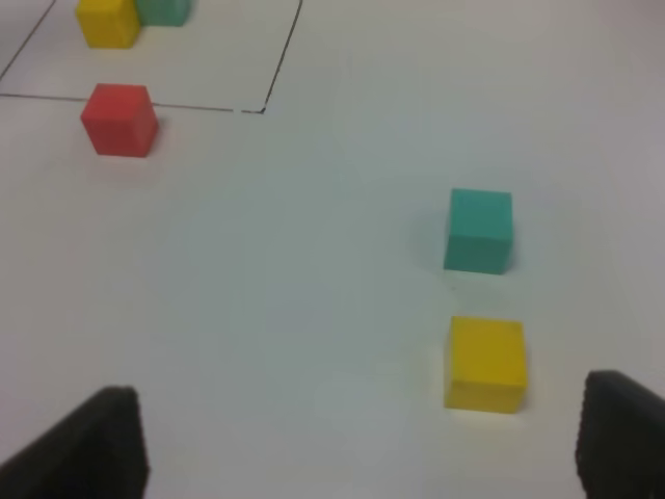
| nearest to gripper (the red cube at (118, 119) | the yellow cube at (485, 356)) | The yellow cube |
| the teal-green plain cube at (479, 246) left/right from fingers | 3.9 inches right |
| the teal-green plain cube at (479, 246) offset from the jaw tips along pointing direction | 10.8 inches |
